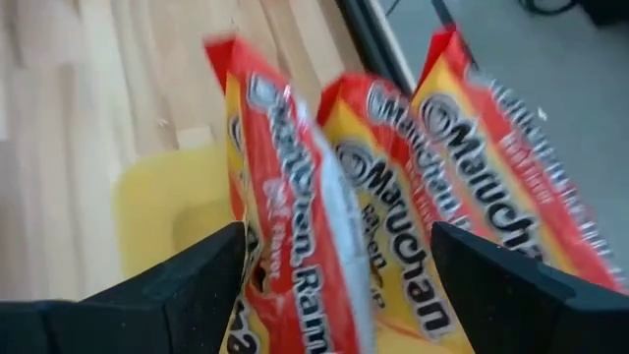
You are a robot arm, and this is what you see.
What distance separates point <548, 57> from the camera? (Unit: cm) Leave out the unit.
151.7
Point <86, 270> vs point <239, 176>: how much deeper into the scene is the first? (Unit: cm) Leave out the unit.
7.1
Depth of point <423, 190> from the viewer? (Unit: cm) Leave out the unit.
12.5
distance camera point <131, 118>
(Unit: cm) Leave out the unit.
21.7
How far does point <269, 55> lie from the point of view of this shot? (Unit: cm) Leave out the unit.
25.3
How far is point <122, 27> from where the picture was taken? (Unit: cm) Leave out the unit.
23.7
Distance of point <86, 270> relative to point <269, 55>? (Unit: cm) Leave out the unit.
19.3
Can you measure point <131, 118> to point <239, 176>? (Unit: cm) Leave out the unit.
14.9
